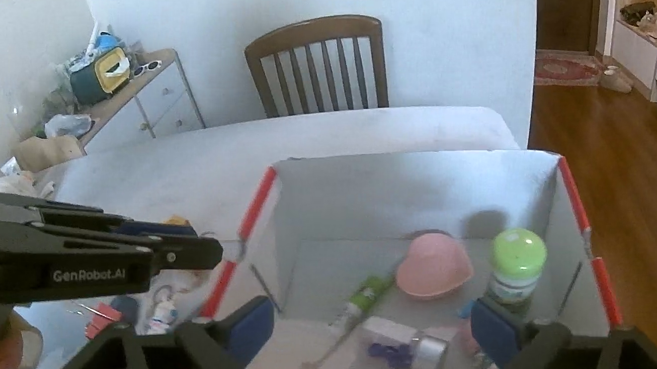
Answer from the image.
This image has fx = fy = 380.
If the image were flipped horizontally, which would be further left, the green-and-white tube near [362, 298] or the green-lidded jar near [516, 268]?
The green-lidded jar
Pulling the silver cap near [430, 358] toward the side edge of the photo it's farthest from: right or left?
Left
